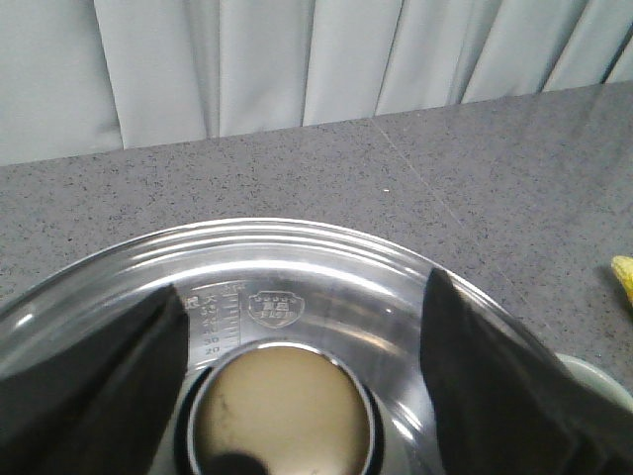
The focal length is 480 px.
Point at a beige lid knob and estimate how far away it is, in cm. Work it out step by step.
Pixel: (282, 410)
Opposite edges: (198, 411), (365, 411)
Size in pixels = 365 - 198 = 167 px
Real size ≈ 3.8 cm
Depth = focal length · real size / size in pixels = 480 · 3.8 / 167 = 10.9 cm
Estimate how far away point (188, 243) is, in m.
0.216
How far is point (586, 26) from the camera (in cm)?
60.8
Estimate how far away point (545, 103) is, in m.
0.649
